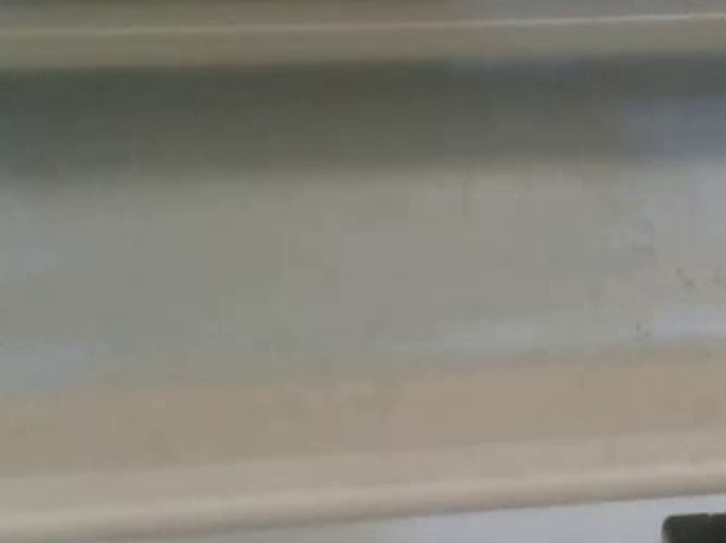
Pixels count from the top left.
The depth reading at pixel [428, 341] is 15.5 inches.
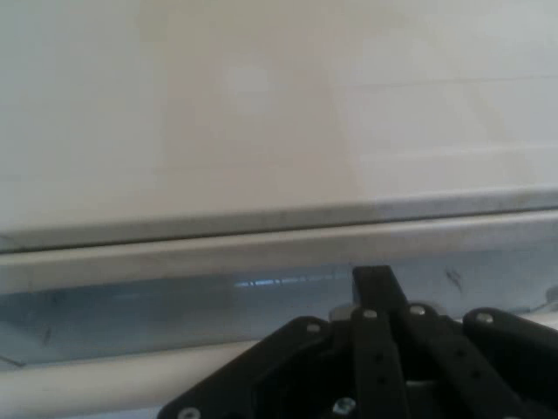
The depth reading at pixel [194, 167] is 7.6 inches.
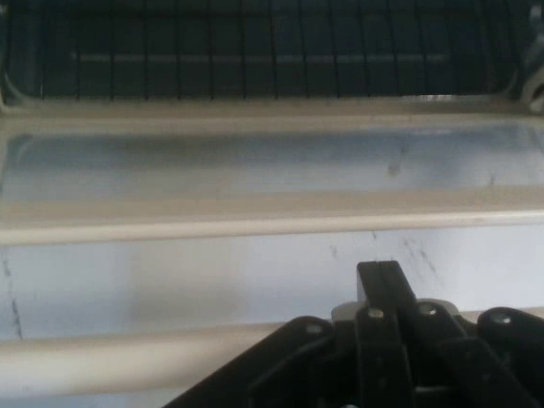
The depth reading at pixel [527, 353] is 5.1 inches.
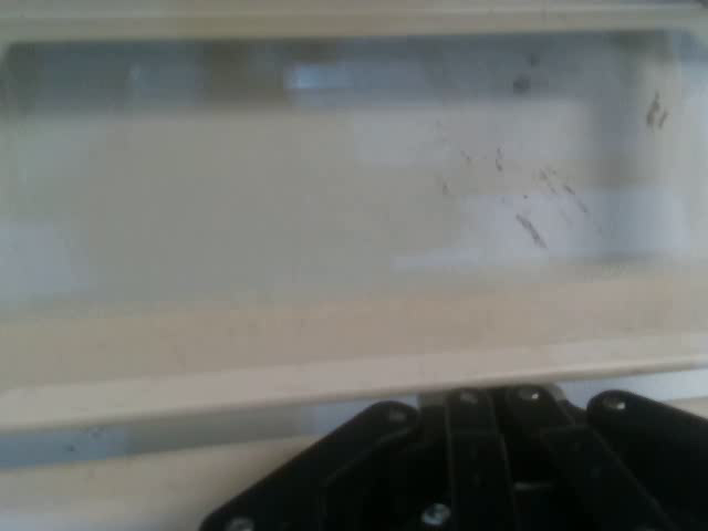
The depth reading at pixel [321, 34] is 14.5 inches.
